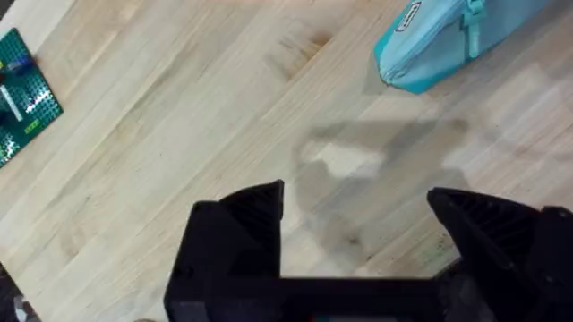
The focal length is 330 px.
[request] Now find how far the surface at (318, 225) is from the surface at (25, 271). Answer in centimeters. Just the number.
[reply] 50
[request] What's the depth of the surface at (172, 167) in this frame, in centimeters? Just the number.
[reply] 46
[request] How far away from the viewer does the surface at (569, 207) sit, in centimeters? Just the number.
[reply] 34
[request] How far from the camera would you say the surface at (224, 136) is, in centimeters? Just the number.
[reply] 44
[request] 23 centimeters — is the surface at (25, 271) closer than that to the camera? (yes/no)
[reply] no
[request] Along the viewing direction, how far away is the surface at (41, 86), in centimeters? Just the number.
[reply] 51
